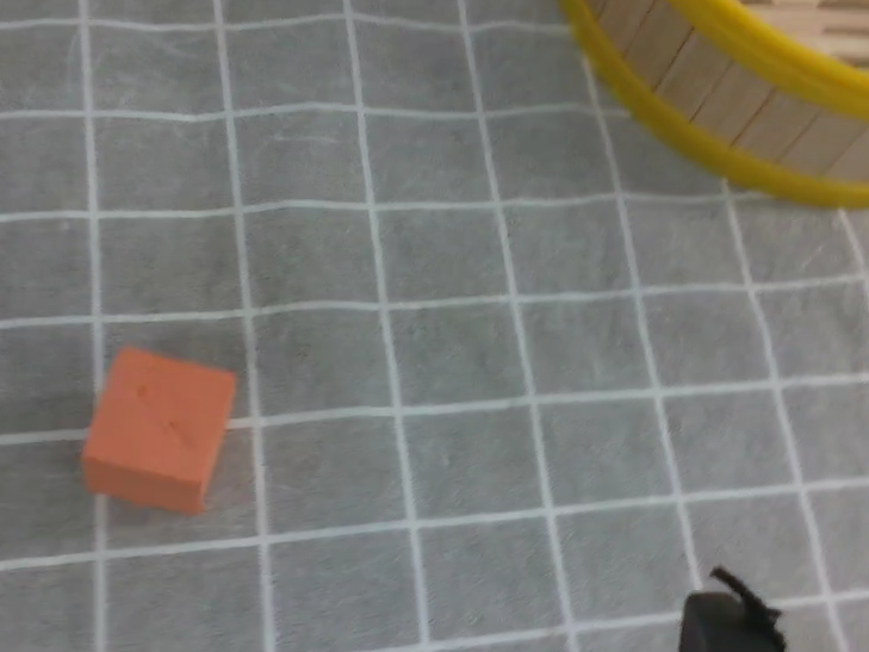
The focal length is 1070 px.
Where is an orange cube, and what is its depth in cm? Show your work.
Location: (166, 399)
Edge pixels: (137, 503), (176, 360)
Size in the image = √((176 - 137)² + (503 - 360)²) = 148 px
Physical size ≈ 4.6 cm
Distance from the camera = focal length · physical size / size in the image = 1070 · 4.6 / 148 = 33.3 cm
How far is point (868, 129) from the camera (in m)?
0.398
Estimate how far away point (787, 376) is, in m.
0.415
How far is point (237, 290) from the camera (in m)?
0.376
